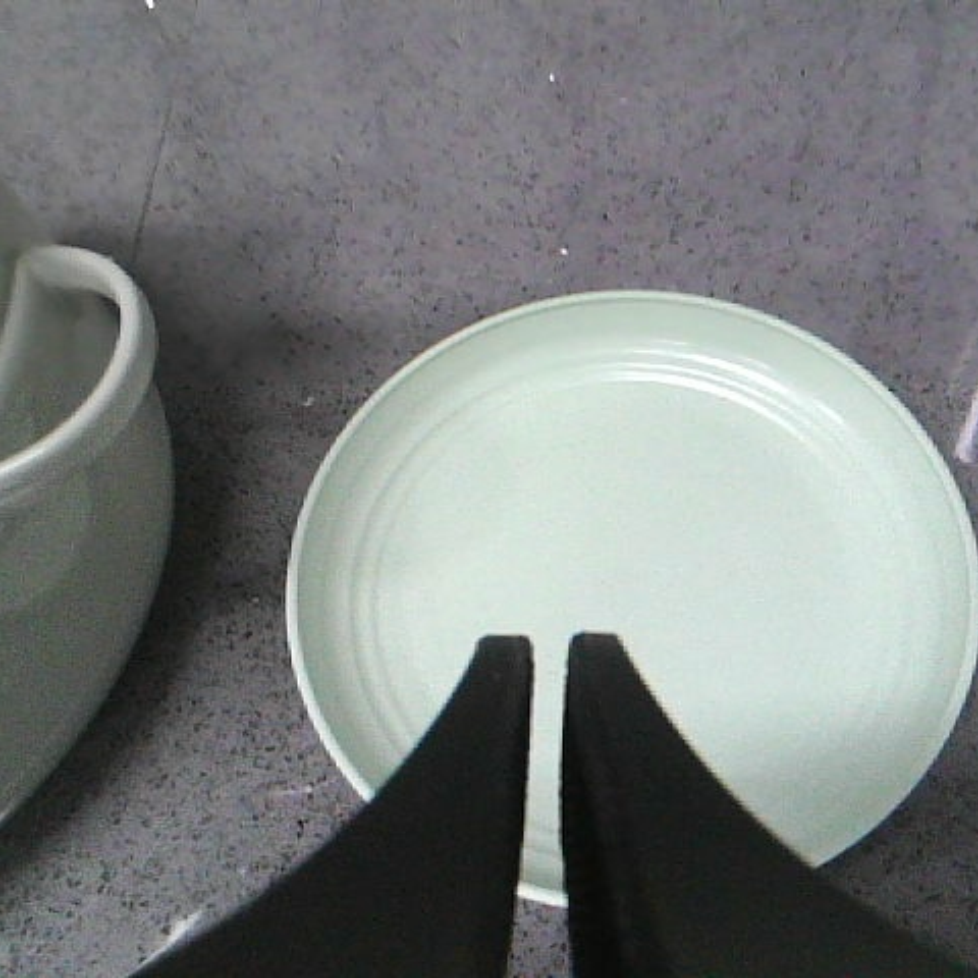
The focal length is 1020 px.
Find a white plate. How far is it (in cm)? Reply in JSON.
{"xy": [671, 473], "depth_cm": 33.5}
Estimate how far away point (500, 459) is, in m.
0.342
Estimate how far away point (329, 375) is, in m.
0.379
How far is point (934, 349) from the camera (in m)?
0.365
